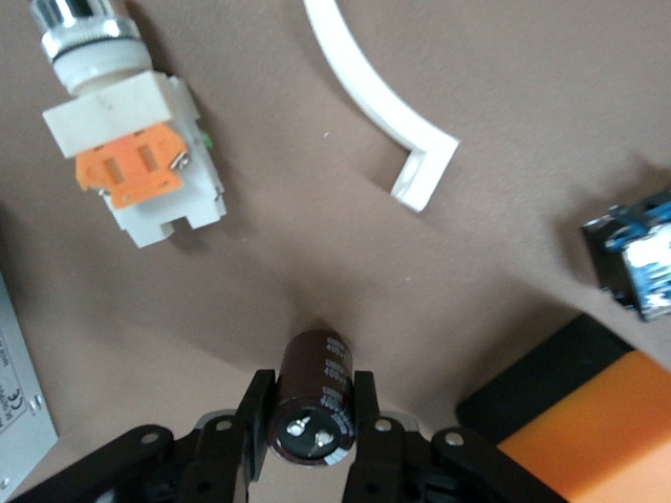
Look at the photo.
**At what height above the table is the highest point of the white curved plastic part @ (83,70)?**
2.7 cm

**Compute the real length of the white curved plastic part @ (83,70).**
2.7 cm

